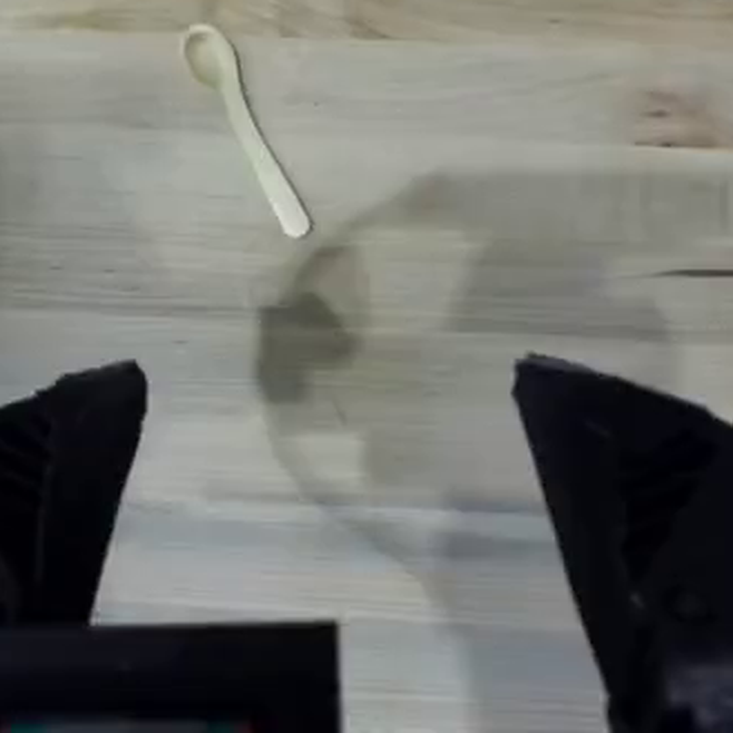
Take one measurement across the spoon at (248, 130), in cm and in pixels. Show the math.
Physical span: about 11.3 cm
Edge pixels: (194, 23), (301, 236)
Span in pixels = sqrt((301 - 194)^2 + (236 - 23)^2) = 238 px
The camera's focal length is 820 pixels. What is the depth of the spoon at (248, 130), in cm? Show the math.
Depth = focal length * physical span / span in pixels = 820 * 11.3 / 238 = 38.9 cm
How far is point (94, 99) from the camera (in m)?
0.392
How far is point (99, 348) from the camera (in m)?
0.403
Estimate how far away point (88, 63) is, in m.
0.391
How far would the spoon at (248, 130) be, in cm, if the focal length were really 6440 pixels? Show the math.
Depth = focal length * physical span / span in pixels = 6440 * 11.3 / 238 = 305.8 cm
